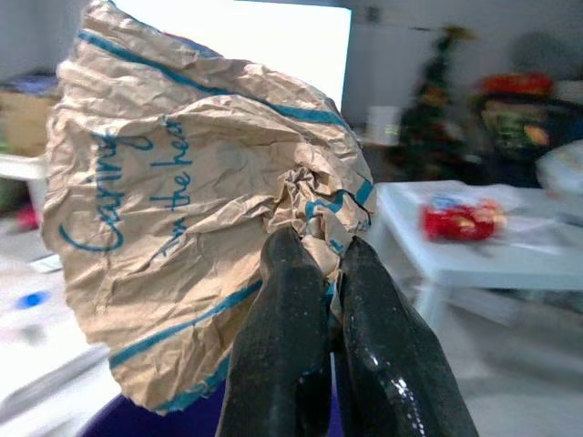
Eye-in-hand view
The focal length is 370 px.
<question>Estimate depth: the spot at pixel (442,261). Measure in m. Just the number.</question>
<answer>0.828</answer>
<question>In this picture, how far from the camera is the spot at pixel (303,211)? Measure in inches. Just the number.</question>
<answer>4.2</answer>
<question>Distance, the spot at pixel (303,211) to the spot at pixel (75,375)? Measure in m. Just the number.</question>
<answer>1.159</answer>
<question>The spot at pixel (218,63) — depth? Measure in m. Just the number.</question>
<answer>0.127</answer>
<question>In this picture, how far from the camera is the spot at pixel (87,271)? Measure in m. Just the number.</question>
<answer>0.120</answer>
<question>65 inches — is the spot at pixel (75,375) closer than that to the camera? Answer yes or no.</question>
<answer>yes</answer>
